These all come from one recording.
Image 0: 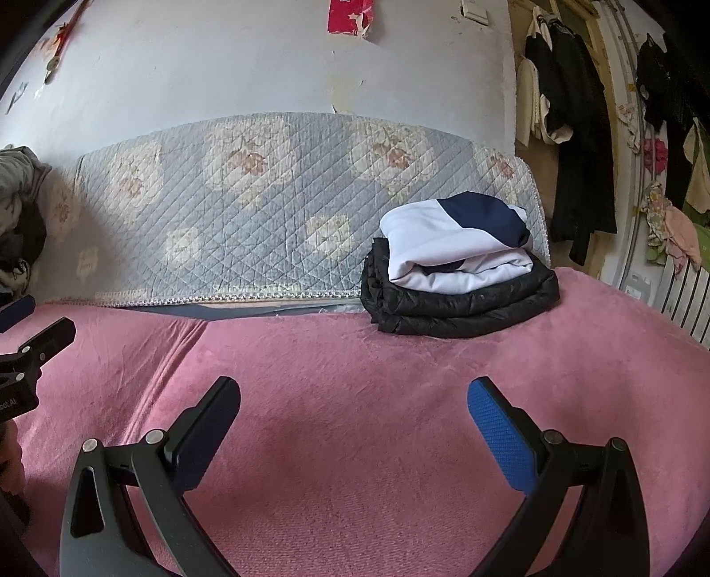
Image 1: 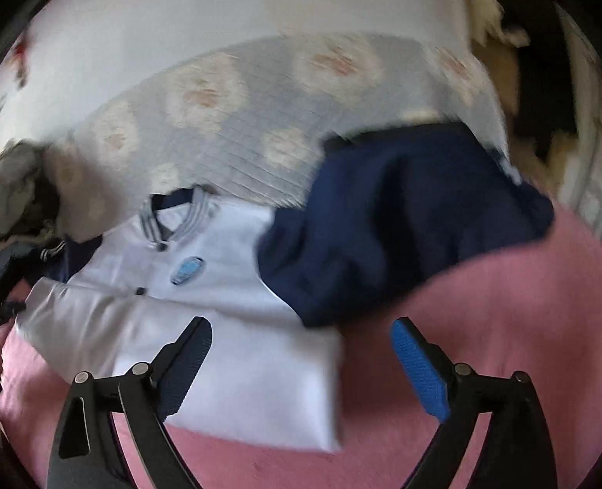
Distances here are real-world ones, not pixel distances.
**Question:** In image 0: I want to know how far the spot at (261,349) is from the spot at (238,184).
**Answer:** 38.2 centimeters.

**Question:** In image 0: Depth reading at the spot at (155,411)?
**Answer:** 17.3 centimeters.

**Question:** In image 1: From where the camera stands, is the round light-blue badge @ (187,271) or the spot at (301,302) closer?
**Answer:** The spot at (301,302).

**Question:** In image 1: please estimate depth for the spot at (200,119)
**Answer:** 43.7 centimeters.

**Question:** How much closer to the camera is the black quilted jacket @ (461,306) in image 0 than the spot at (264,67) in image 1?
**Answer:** 8.5 centimeters.

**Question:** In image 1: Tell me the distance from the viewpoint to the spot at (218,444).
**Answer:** 15.0 centimeters.

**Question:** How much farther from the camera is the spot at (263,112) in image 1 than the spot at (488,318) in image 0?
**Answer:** 13.5 centimeters.

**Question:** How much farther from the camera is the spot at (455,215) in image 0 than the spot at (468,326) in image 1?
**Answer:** 17.4 centimeters.

